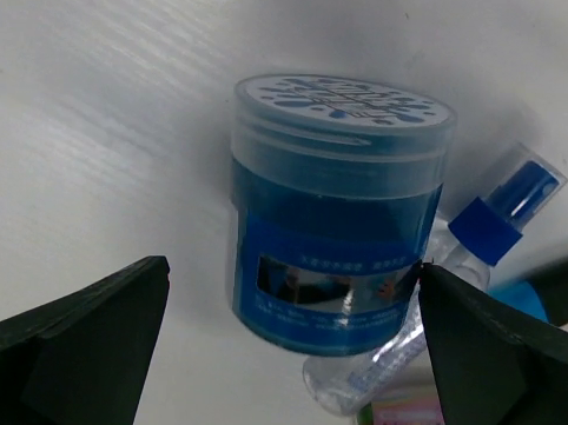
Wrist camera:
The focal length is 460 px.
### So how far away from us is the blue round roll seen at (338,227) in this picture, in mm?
It's 118 mm away.

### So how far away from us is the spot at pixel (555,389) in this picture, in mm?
It's 64 mm away.

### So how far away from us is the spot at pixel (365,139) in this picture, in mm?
It's 111 mm away.

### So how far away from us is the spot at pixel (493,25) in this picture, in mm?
It's 151 mm away.

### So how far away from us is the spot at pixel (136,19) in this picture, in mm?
It's 153 mm away.

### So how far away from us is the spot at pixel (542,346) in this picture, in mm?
It's 76 mm away.

